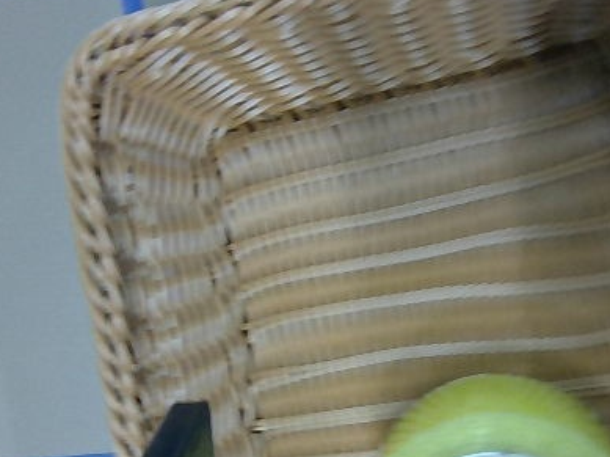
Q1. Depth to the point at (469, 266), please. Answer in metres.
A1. In camera coordinates, the point at (469, 266) has a depth of 0.304 metres.

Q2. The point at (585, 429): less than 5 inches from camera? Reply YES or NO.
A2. NO

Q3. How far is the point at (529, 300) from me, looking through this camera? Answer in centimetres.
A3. Seen from the camera, the point at (529, 300) lies at a depth of 29.8 centimetres.

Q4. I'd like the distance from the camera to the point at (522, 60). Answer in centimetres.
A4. The camera sees the point at (522, 60) at a depth of 28.9 centimetres.

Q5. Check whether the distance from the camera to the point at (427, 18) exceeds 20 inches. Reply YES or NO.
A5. NO

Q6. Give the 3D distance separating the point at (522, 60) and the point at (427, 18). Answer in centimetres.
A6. As the crow flies, the point at (522, 60) to the point at (427, 18) is 5.7 centimetres.

